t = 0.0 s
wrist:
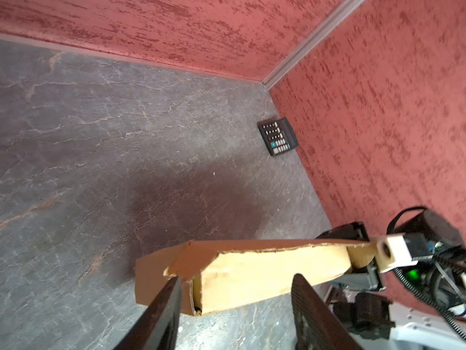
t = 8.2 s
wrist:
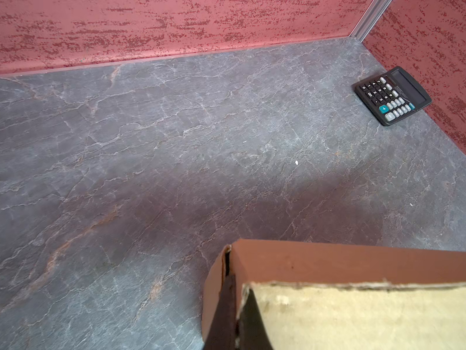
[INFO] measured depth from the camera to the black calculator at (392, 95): 464 millimetres
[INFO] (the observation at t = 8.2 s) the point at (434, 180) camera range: 406 millimetres
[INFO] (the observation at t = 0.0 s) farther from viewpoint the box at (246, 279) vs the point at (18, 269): The point at (18, 269)
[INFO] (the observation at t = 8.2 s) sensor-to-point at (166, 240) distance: 250 millimetres
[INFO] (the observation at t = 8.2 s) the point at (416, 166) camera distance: 411 millimetres
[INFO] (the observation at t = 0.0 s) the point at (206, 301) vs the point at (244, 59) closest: The point at (206, 301)
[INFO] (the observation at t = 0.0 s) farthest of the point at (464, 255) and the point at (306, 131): The point at (306, 131)
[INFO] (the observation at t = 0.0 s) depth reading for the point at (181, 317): 325 millimetres
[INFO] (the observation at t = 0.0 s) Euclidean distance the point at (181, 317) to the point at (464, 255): 447 millimetres
